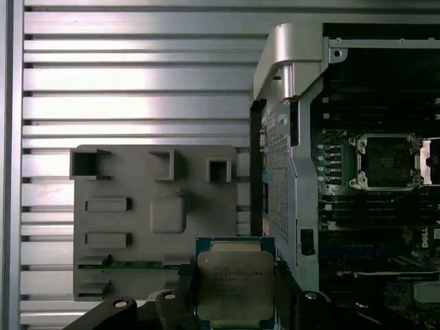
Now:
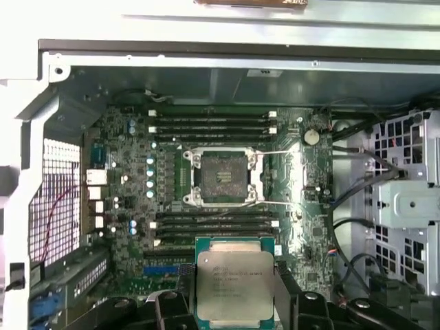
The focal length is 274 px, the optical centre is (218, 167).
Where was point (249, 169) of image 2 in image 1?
[412, 154]
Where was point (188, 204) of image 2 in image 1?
[353, 188]
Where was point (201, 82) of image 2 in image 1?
[415, 67]
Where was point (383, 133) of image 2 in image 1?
out of view
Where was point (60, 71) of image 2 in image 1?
[338, 54]
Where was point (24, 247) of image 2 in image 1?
[313, 215]
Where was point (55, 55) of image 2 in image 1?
[335, 39]
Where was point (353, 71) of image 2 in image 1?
out of view
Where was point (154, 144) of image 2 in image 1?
[324, 131]
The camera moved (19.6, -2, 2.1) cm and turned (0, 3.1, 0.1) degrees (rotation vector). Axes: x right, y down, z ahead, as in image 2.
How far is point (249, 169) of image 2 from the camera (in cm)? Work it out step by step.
Match in image 1: (412, 154)
Lens distortion: small
With the camera's turn undone = (412, 154) rotated by (0, -3.1, -0.1) degrees = (391, 154)
Disparity in x = 391 − 249 = 142 px
Pixels from centre = 391 − 218 = 173 px
Depth = (focal length × move right − pixels from centre × move ahead) / disparity = (274 × 19.6 − 173 × 2.1) / 142 = (5370.4 − 363.3) / 142 = 5007.1 / 142 = 35.3 cm
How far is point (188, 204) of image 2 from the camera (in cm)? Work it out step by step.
Match in image 1: (353, 188)
Lens distortion: small
With the camera's turn undone = (353, 188) rotated by (0, -3.1, -0.1) degrees = (335, 187)
Disparity in x = 335 − 188 = 147 px
Pixels from centre = 335 − 218 = 117 px
Depth = (focal length × move right − pixels from centre × move ahead) / disparity = (274 × 19.6 − 117 × 2.1) / 147 = (5370.4 − 245.7) / 147 = 5124.7 / 147 = 34.9 cm
